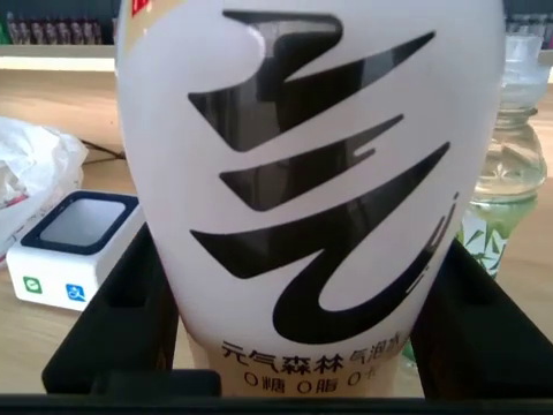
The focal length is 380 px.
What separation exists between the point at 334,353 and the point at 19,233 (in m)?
0.448

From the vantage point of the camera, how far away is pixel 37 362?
0.299m

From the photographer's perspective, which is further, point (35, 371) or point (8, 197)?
point (8, 197)

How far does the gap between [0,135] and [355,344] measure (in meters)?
0.654

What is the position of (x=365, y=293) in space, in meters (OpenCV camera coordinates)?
(0.016, 0.016, 0.070)

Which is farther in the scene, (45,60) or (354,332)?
(45,60)

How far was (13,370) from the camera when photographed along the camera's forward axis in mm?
293

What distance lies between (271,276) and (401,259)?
24mm

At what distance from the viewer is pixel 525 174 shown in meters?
0.200

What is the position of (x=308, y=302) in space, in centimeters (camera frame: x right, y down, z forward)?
(0.6, 1.7, 6.9)

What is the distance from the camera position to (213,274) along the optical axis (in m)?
0.069

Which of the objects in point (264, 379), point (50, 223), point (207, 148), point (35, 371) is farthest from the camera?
point (50, 223)

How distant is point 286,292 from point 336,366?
2.4cm

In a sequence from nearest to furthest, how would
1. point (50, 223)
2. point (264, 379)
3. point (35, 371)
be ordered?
1. point (264, 379)
2. point (35, 371)
3. point (50, 223)

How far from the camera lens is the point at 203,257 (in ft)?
0.223

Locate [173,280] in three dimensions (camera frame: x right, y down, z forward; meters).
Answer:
(-0.022, 0.016, 0.080)

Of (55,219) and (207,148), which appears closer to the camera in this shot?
(207,148)

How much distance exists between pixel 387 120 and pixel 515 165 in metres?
0.183

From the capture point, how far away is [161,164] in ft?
0.202

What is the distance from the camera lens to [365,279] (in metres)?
0.068

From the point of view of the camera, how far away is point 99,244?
0.332 meters

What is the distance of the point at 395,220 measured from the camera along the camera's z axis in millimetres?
64

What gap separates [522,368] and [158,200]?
7.1 cm
